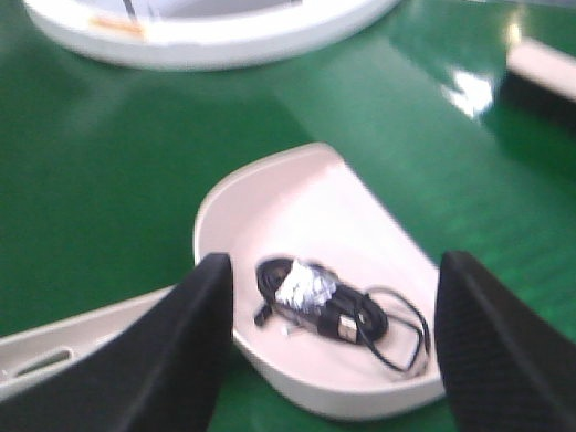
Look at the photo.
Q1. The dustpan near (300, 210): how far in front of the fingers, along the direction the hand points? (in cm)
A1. 31.1

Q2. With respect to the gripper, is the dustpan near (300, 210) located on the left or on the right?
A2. left

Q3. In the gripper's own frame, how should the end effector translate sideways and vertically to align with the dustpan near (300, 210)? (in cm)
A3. 2.8 to the left / 14.5 down

